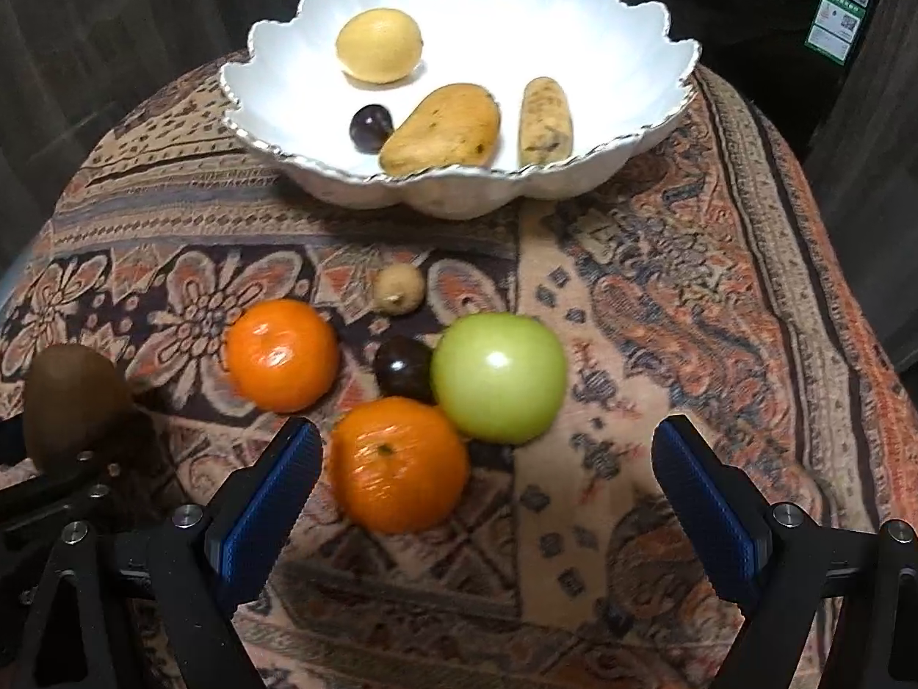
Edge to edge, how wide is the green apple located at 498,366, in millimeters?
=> Roughly 46 mm.
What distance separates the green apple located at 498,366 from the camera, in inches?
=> About 5.6 in from the camera.
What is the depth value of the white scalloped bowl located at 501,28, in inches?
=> Roughly 12.4 in.
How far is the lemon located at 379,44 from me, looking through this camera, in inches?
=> About 10.3 in from the camera.
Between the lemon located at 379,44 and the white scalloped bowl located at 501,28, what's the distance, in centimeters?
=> It comes to 10.9 cm.
